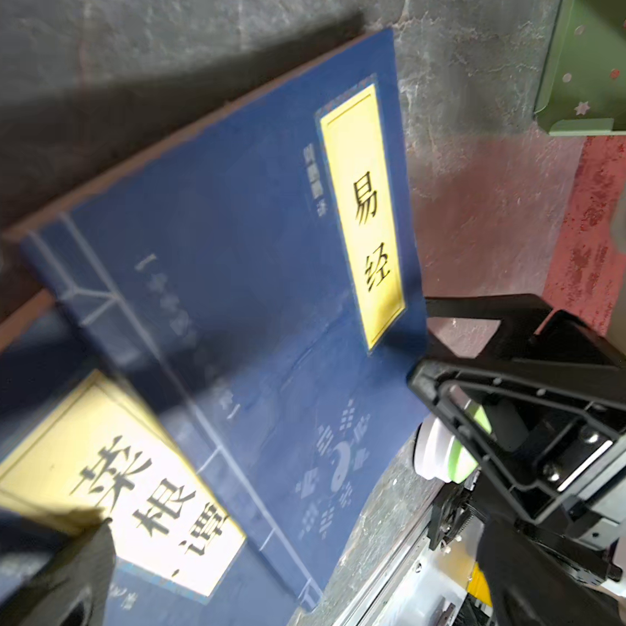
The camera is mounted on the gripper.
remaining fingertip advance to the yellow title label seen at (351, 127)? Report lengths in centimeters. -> That'd be 7 centimeters.
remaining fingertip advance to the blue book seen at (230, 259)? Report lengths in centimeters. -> That'd be 3 centimeters.
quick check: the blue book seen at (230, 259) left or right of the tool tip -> My answer: left.
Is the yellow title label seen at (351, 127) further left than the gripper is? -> No
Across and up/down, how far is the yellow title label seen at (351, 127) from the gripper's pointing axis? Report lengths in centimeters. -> Move the gripper 2 centimeters to the right and 9 centimeters up.
